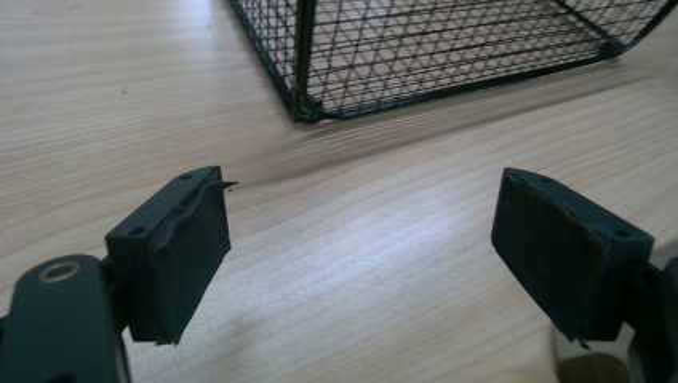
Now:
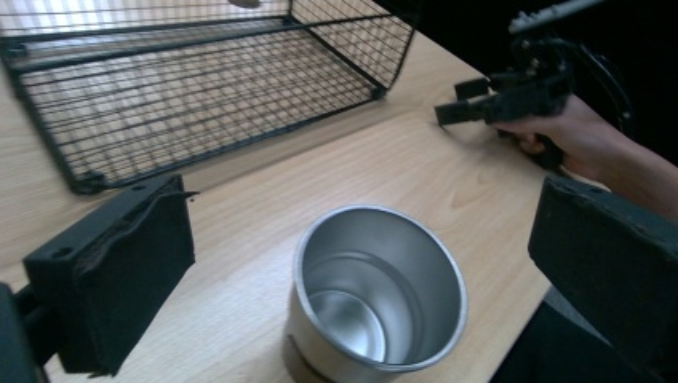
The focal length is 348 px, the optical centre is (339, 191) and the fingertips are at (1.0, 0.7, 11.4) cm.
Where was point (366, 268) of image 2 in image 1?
out of view
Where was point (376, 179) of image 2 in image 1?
[629, 158]
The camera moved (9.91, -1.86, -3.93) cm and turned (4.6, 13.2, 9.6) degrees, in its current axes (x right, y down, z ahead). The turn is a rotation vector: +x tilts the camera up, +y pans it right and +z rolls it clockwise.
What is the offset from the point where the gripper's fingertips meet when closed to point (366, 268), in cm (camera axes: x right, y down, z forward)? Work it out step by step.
Match in image 1: out of view, so can't triangulate
Depth: about 20.5 cm
Right of the camera = (x - centre x) * depth / focal length = (366 - 339) * 20.5 / 348 = 1.6 cm
Down from the camera = (y - centre y) * depth / focal length = (268 - 191) * 20.5 / 348 = 4.5 cm
From the fingertips = (right, down, depth) - fingertips = (1.6, 4.5, 20.5) - (1.0, 0.7, 11.4) = (0.6, 3.8, 9.1) cm
Would closing now pinch that exact spot? no
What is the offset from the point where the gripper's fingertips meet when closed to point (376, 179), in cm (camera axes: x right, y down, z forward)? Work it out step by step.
Match in image 1: (629, 158)
Lens distortion: small
Corrected for the turn = (629, 158) rotated by (-4.6, -13.2, -9.6) degrees = (506, 154)
Shift in x = 506 - 376 = 130 px
Pixels from centre = 506 - 339 = 167 px
Depth = (focal length * move right - pixels from centre * move ahead) / shift = (348 * 9.91 - 167 * (-3.93)) / 130 = (3448.68 - (-656.31)) / 130 = 4104.99 / 130 = 31.6 cm
Right of the camera = (x - centre x) * depth / focal length = (376 - 339) * 31.6 / 348 = 3.4 cm
Down from the camera = (y - centre y) * depth / focal length = (179 - 191) * 31.6 / 348 = -1.1 cm
From the fingertips = (right, down, depth) - fingertips = (3.4, -1.1, 31.6) - (1.0, 0.7, 11.4) = (2.4, -1.8, 20.2) cm
Would closing now pinch that exact spot? no
